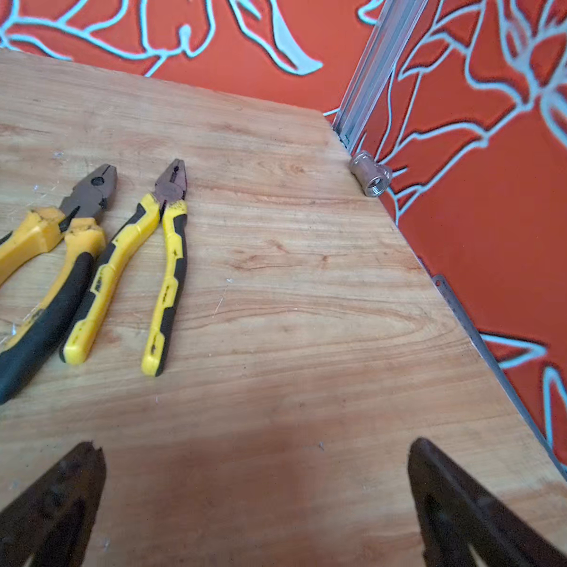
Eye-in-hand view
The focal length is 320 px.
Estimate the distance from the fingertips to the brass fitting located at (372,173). 32.2 centimeters
